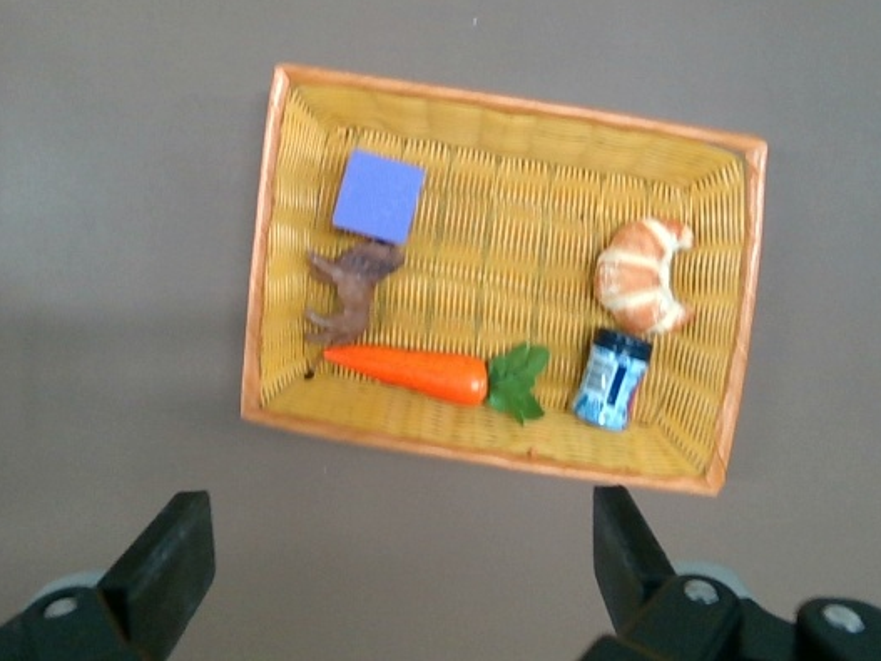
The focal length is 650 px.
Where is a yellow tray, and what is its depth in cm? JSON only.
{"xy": [532, 184], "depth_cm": 56.4}
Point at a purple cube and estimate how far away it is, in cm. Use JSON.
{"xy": [380, 188], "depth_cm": 50.1}
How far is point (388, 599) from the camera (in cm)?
57.2
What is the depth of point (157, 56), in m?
0.568
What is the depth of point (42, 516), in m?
0.573
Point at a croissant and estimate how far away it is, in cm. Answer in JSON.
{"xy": [632, 283], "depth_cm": 52.2}
